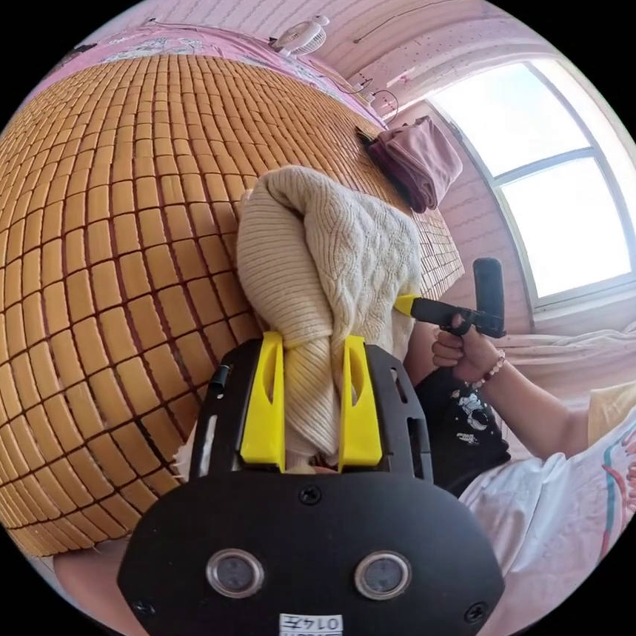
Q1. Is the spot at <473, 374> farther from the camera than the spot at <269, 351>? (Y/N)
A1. Y

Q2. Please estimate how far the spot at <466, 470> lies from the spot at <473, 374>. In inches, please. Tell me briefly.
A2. The distance is about 5.5 inches.

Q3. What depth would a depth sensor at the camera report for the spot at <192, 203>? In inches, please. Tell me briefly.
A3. Its depth is about 6.2 inches.

